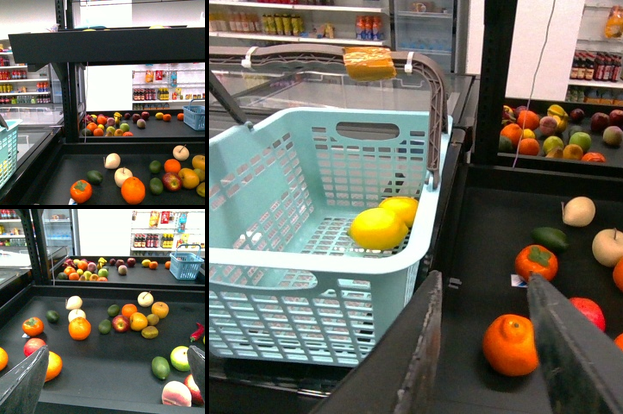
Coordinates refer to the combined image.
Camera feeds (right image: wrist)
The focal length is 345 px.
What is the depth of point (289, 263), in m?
0.240
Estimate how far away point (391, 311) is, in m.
0.288
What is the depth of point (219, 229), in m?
0.394
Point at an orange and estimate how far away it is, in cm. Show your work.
Position in the image: (511, 345)
Edges: (504, 314), (514, 376)
Size in the image = √((514 - 504)² + (376 - 314)²) = 63 px
Physical size ≈ 9.1 cm
Depth = focal length · physical size / size in the image = 345 · 9.1 / 63 = 49.8 cm
